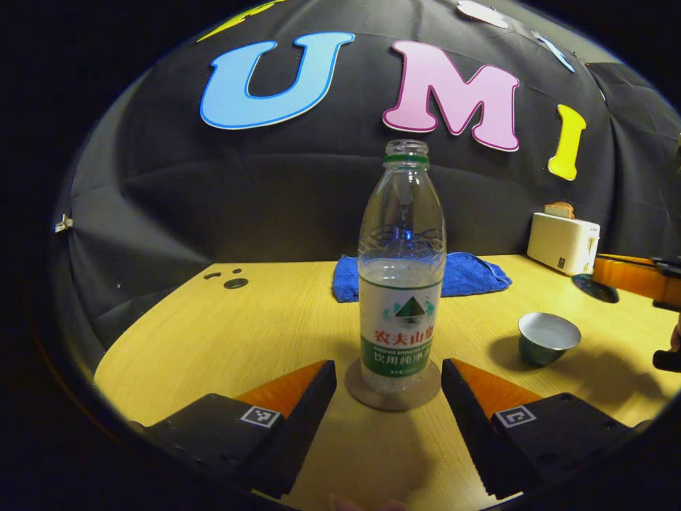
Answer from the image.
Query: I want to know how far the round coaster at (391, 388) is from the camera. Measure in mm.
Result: 166
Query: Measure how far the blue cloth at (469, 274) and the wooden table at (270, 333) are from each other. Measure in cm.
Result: 37
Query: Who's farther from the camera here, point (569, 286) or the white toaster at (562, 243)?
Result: white toaster at (562, 243)
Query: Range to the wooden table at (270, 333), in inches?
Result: 11
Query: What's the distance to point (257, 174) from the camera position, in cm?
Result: 42
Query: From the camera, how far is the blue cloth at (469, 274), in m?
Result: 0.40
